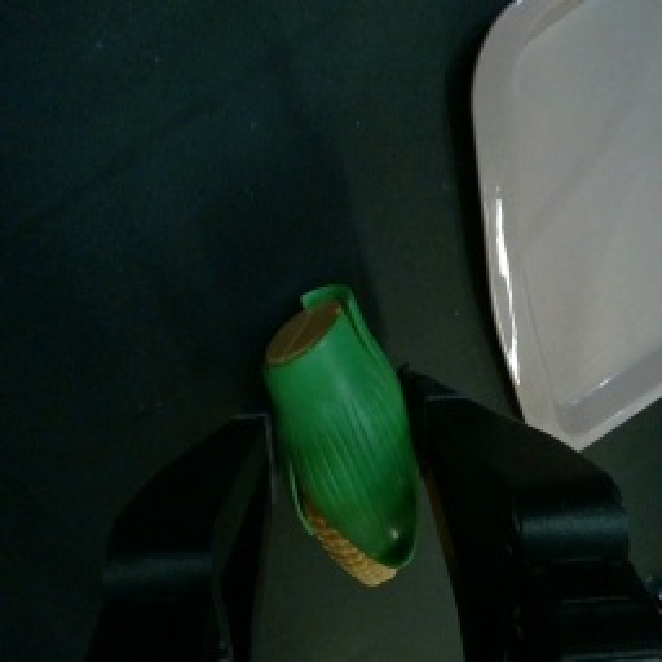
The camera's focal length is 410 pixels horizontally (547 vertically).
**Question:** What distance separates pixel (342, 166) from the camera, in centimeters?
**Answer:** 13.5

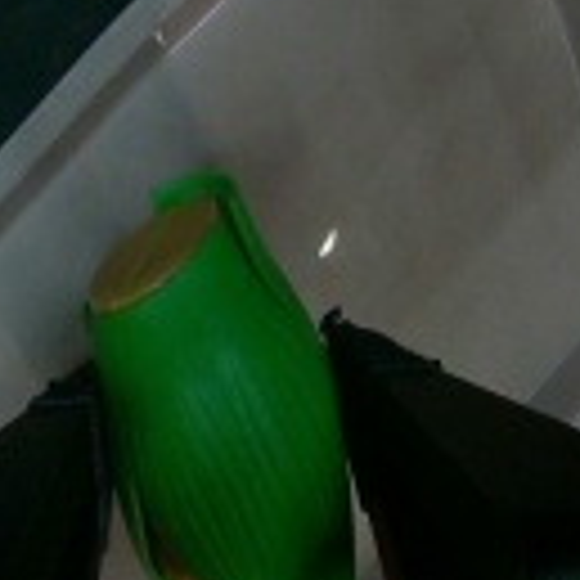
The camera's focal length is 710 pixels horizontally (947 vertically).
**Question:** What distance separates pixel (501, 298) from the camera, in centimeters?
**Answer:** 20.2

